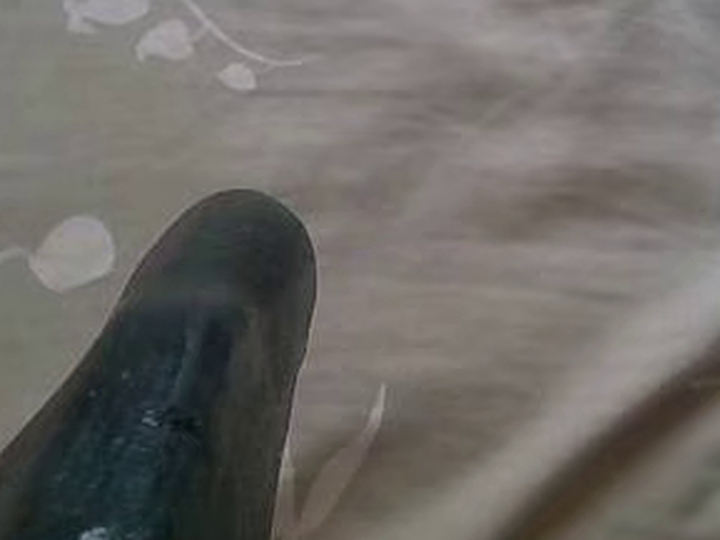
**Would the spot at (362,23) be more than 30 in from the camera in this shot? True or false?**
false

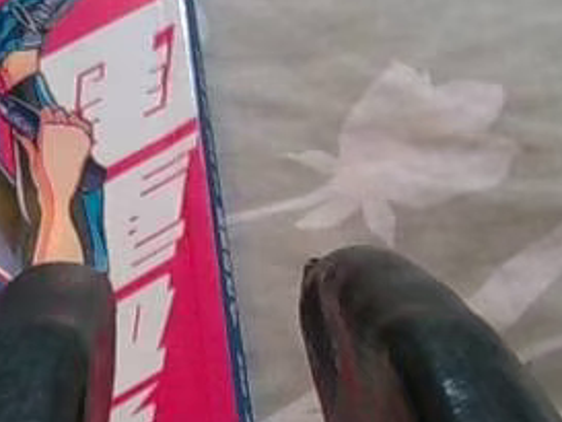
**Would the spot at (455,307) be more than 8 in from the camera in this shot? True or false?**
false

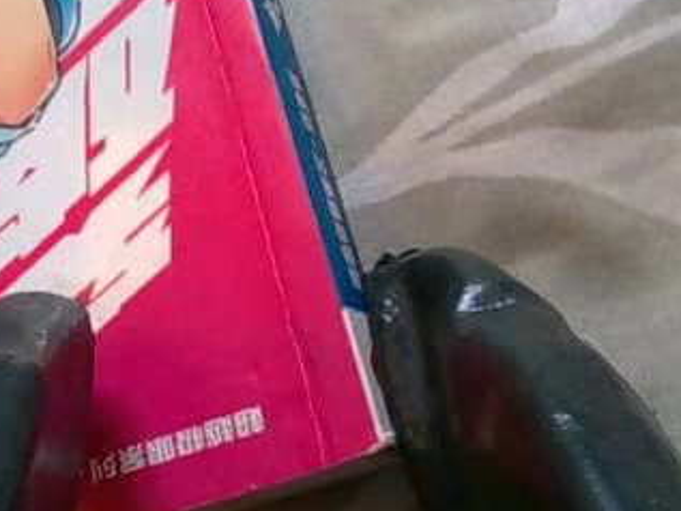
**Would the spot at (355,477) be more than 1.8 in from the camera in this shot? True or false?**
true

